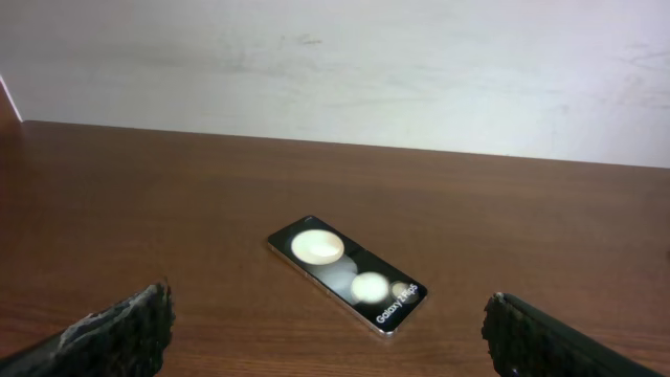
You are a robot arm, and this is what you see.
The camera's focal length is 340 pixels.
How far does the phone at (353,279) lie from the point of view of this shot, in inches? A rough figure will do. 13
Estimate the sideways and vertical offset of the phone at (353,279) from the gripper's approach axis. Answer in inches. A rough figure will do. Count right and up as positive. 1, -6
